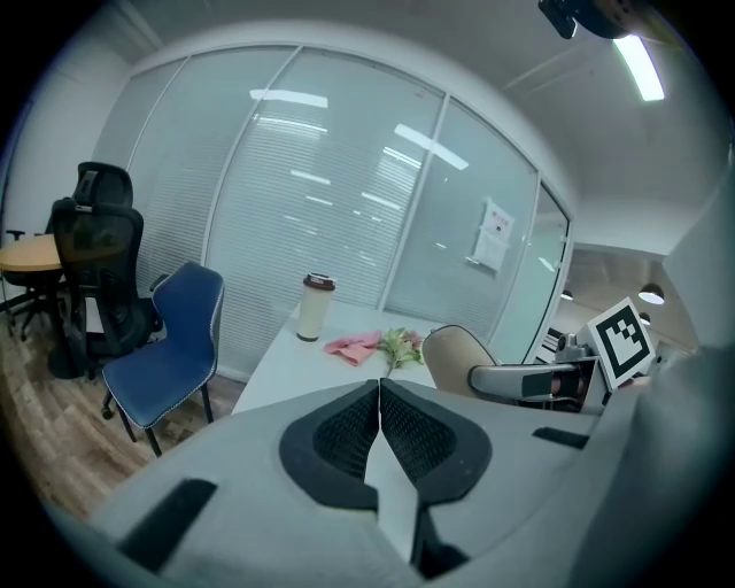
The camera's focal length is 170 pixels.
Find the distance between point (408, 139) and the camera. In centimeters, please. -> roughly 81cm
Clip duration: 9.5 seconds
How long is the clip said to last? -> The clip is said to last 9.5 seconds.
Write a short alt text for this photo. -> A wide-angle view over a black gripper shows an office with chairs, glass partitions and a white table holding a few items.
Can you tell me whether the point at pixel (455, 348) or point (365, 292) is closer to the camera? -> the point at pixel (455, 348)
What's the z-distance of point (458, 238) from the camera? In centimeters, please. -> roughly 103cm
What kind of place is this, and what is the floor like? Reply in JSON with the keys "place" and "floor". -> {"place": "office", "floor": "wood-look planks"}
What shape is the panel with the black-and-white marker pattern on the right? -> It is square.
